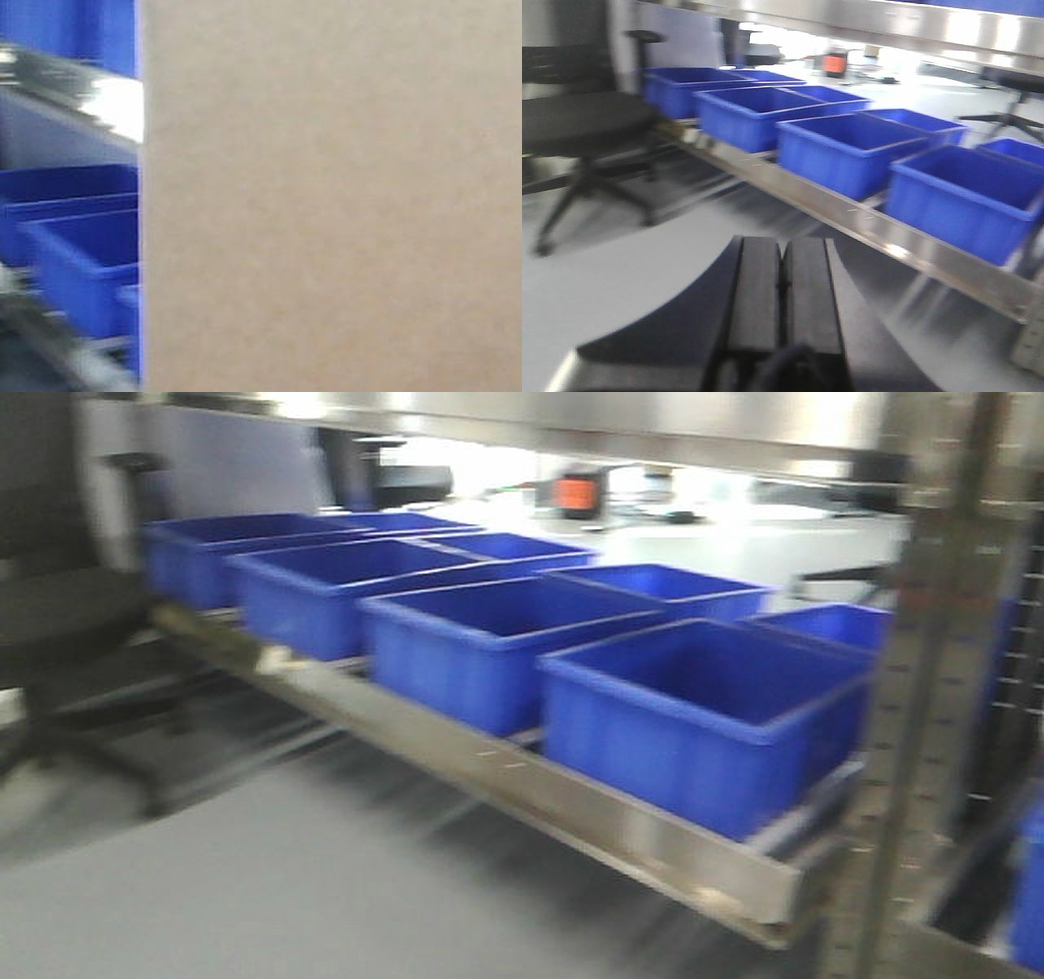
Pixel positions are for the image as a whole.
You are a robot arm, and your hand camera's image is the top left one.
Estimate the distance that separates the point at (447, 169) and the point at (223, 21). [mm] Reply in plain English.
Answer: The straight-line distance between the point at (447, 169) and the point at (223, 21) is 28mm.
How far into the scene is the point at (276, 55), counting from the camera (mm)? Reply in plain English.
Answer: Measured from the camera, the point at (276, 55) is 87mm away.
Any idea how far the cardboard box located at (368, 253) is from the point at (514, 103) (mm)? Reply in plain English.
Answer: A straight line from the cardboard box located at (368, 253) to the point at (514, 103) would be 22mm long.
Work out how far the cardboard box located at (368, 253) is from the camera's viewpoint. [mm] Reply in plain English.
Answer: The image puts the cardboard box located at (368, 253) at a depth of 86mm.
Please tell me the depth of the point at (447, 169) as seen from the camera. [mm] Reply in plain English.
Answer: The camera depth at the point at (447, 169) is 85mm.
What depth would a depth sensor at the camera report for the point at (510, 228) (mm)? Reply in plain English.
Answer: The distance between the lens and the point at (510, 228) is 85mm.
Would you say the point at (214, 225) or the point at (59, 37) is farther from the camera? Reply in plain English.
Answer: Between the point at (214, 225) and the point at (59, 37), the object deeper in the scene is the point at (59, 37).
